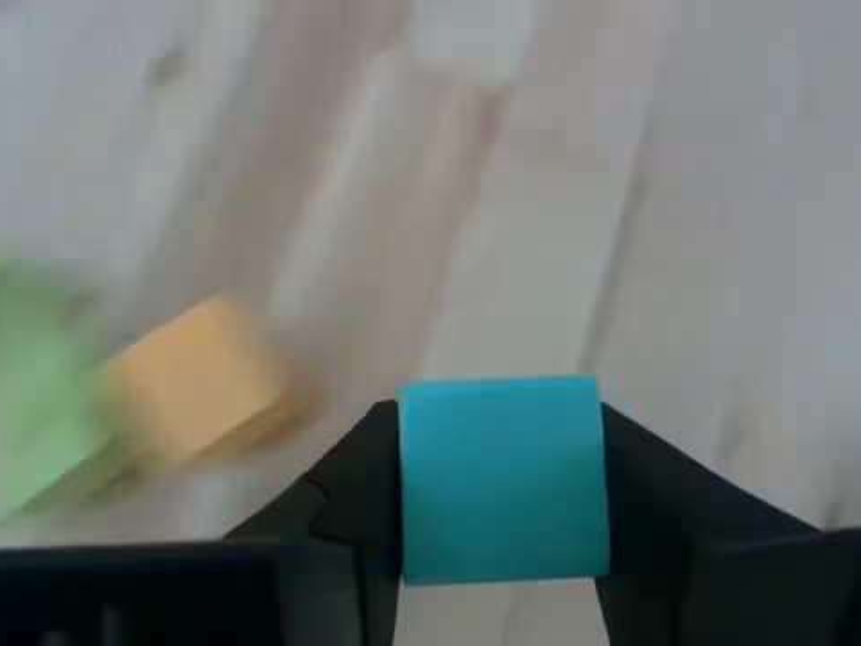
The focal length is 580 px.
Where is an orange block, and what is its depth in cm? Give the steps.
Position in the image: (194, 381)
Edge pixels: (128, 423), (272, 351)
Size in the image = sqrt((272 - 128)^2 + (423 - 351)^2) = 161 px
Actual size ≈ 3.7 cm
Depth = focal length * actual size / size in the image = 580 * 3.7 / 161 = 13.3 cm
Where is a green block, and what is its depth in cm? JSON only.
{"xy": [4, 350], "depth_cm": 14.6}
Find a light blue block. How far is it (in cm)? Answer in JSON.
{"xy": [499, 476], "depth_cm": 8.1}
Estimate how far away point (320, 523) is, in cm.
6.3
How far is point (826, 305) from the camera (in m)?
0.164
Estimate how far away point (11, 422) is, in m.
0.154
